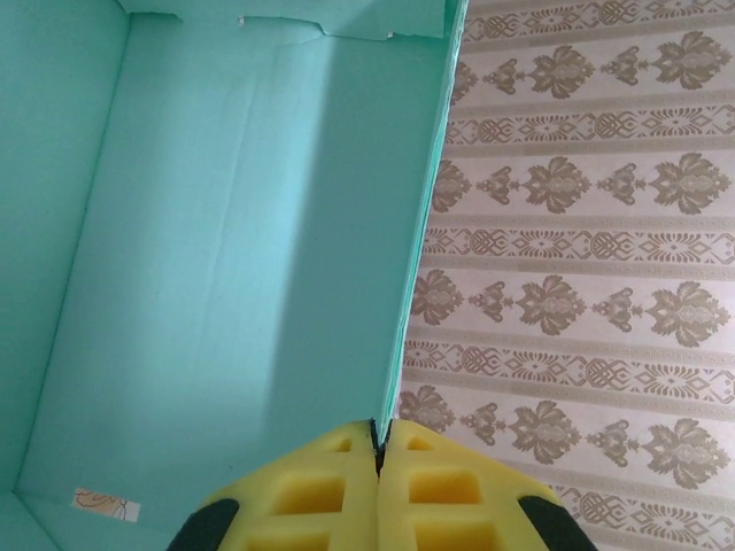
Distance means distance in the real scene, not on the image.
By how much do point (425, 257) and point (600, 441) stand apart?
0.28 metres

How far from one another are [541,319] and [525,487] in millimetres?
478

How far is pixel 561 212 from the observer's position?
51.9 cm

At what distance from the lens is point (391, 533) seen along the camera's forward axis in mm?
56

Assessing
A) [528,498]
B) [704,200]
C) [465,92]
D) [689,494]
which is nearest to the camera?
[528,498]

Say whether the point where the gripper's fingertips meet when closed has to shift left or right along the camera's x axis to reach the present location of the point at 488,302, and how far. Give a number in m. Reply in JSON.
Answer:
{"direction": "right", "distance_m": 0.138}

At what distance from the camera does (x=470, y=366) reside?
1.733 feet

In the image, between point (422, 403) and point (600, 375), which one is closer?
point (600, 375)

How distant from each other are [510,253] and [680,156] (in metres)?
0.21

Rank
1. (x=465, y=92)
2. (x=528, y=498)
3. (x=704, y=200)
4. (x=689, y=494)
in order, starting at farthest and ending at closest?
(x=465, y=92) → (x=704, y=200) → (x=689, y=494) → (x=528, y=498)

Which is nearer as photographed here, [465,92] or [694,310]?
[694,310]

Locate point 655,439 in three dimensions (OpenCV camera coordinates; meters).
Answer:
(0.296, 0.171, 0.462)

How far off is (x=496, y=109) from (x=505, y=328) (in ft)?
0.89

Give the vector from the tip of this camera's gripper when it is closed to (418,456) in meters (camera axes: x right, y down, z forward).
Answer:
(0.007, -0.005, -0.018)

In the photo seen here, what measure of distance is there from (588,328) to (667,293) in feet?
0.29

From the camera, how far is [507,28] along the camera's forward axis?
568 mm

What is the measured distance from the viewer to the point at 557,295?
1.670ft

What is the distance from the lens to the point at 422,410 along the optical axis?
539mm

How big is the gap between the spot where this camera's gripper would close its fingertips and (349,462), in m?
0.02

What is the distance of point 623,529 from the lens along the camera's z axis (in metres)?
0.46

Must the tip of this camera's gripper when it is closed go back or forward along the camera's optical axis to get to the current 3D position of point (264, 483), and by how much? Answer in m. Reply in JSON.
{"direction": "back", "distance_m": 0.026}

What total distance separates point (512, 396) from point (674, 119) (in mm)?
359

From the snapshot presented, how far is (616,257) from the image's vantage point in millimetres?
495

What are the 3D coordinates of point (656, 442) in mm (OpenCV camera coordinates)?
(297, 174, 461)

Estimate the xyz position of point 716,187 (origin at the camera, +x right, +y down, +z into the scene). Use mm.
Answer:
(370, -94, 475)

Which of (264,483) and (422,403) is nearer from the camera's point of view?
(264,483)

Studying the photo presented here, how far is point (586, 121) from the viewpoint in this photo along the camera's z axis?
1.719 feet
